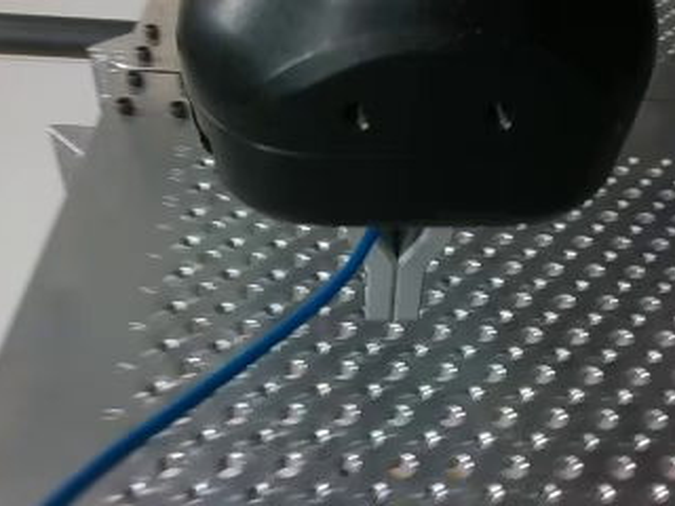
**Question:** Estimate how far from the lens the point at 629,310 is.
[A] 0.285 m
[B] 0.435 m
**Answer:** A

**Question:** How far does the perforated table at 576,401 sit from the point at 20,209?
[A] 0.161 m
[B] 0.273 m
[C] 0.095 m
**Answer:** B

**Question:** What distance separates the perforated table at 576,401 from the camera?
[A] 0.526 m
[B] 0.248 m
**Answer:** B

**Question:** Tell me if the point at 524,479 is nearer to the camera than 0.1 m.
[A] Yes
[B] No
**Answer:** B

